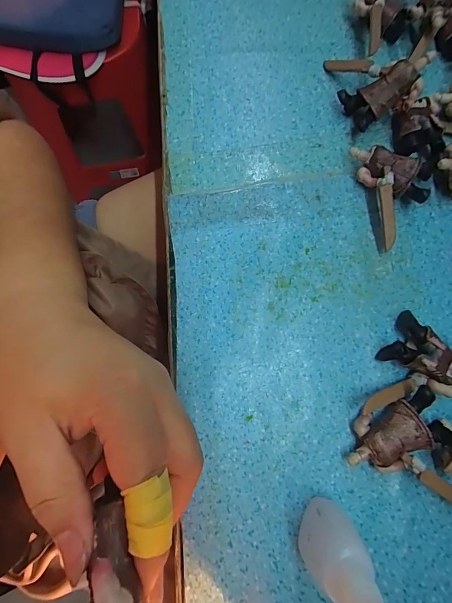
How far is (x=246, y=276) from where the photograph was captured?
0.22m

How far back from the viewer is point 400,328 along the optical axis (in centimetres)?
20.7

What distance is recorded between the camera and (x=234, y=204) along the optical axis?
0.23 meters

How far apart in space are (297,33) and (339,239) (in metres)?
0.18

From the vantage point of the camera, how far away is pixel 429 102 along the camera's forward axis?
8.97 inches

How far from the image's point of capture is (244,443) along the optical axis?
0.19m

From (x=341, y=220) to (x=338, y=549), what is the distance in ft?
0.64

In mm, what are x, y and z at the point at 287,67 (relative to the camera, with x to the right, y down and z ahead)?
(51, -193, 252)

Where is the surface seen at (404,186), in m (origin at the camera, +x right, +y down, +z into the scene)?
(0.125, -0.081, 0.214)

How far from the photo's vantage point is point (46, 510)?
4.54 inches

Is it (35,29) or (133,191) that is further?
(35,29)

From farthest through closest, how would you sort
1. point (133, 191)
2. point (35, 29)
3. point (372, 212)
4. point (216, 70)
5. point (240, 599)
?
point (35, 29), point (133, 191), point (216, 70), point (372, 212), point (240, 599)

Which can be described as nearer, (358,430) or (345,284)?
(358,430)

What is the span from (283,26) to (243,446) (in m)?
0.33

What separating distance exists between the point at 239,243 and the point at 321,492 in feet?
0.56

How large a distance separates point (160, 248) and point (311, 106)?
21.4 cm

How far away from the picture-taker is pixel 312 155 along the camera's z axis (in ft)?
0.77

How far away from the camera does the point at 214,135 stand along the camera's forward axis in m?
0.24

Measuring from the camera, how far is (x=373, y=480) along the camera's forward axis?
18.9 centimetres

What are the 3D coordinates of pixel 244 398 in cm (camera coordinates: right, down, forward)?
(1.2, 6.3, 19.9)

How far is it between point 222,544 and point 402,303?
0.629 ft

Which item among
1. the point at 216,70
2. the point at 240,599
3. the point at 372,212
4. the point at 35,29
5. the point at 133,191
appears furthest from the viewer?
the point at 35,29
